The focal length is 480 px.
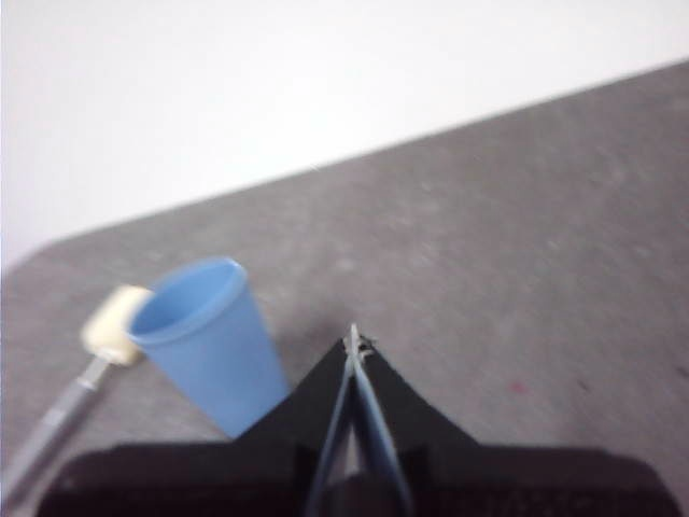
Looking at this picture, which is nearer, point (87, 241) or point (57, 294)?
point (57, 294)

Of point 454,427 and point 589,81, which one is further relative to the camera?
point 589,81

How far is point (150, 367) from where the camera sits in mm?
464

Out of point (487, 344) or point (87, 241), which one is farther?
point (87, 241)

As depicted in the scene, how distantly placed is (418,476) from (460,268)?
1.204 feet

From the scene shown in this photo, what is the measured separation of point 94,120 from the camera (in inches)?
32.30

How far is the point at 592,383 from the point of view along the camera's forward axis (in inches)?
11.11

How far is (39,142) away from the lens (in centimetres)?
86.5

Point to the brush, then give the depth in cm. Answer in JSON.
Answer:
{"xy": [90, 376], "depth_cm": 45.9}

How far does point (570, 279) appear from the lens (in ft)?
1.184

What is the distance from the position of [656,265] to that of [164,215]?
2.502ft

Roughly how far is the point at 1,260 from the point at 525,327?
1.124 m

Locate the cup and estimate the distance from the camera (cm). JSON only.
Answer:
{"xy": [210, 339], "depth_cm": 29.6}

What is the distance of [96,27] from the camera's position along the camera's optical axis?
0.728 meters

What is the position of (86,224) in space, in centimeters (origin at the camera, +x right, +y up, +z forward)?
(-52.2, 6.3, 95.6)

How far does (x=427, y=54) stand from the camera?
26.43 inches

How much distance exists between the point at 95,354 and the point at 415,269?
0.351 metres

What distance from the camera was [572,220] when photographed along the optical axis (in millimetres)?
423

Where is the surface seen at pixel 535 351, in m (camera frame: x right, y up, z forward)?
(0.119, -0.062, 0.316)
